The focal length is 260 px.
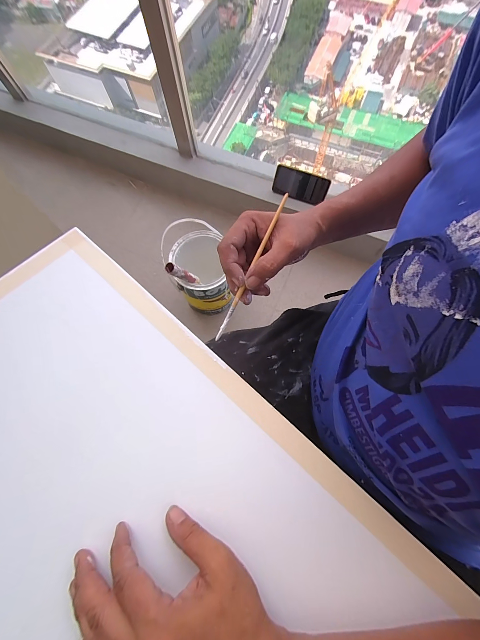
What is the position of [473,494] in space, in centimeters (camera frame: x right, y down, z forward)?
(17.6, 13.1, 19.4)

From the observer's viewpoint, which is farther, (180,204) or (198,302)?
(180,204)

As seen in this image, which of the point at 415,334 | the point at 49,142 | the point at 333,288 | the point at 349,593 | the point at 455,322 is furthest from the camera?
the point at 49,142

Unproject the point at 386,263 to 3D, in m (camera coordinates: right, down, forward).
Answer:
(0.126, -0.049, 0.221)

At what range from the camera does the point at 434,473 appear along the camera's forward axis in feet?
0.689

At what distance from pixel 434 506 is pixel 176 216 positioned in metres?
0.976

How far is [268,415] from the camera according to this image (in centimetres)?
29.1

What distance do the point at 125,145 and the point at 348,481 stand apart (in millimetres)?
1090

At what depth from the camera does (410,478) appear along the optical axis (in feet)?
0.748

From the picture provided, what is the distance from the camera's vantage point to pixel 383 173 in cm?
33.5

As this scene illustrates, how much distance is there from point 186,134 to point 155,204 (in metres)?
0.256

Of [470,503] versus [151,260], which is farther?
[151,260]

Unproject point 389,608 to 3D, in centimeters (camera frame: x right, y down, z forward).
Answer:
(14.1, 27.2, 24.3)

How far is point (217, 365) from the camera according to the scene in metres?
0.305

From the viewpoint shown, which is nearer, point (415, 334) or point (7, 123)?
point (415, 334)

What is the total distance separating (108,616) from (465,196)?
38.5cm

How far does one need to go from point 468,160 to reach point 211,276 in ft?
2.113

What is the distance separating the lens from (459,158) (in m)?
0.170

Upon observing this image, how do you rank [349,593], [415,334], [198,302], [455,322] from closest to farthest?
1. [455,322]
2. [415,334]
3. [349,593]
4. [198,302]

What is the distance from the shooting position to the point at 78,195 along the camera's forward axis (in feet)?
2.977

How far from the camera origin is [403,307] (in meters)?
0.204

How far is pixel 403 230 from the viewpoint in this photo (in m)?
0.208

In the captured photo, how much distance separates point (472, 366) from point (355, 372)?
10.2cm
